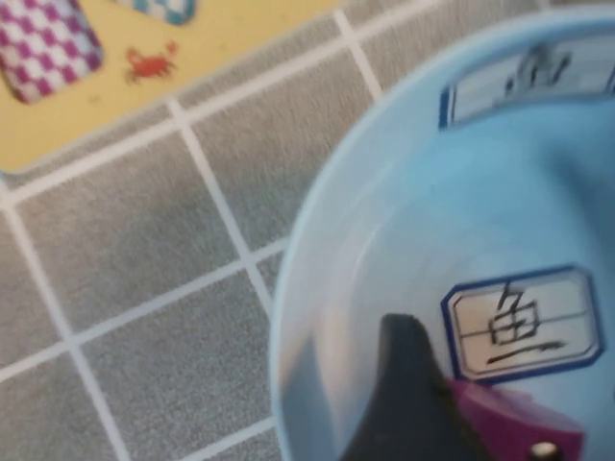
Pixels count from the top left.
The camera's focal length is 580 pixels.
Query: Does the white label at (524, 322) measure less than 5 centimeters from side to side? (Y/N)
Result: Y
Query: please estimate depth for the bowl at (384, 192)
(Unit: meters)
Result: roughly 0.136 meters
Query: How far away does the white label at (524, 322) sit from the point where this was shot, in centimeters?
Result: roughly 14.4 centimeters
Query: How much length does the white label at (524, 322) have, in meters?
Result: roughly 0.037 meters
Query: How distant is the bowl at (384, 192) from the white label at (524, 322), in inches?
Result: roughly 1.9 inches
